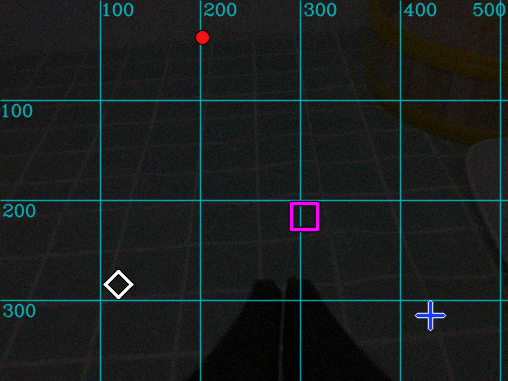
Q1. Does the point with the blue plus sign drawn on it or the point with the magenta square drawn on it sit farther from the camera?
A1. The point with the magenta square drawn on it

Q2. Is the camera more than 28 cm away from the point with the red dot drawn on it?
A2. Yes

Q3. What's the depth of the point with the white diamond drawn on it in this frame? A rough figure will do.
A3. Roughly 30 cm

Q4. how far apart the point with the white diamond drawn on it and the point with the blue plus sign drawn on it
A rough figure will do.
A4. Roughly 19 cm

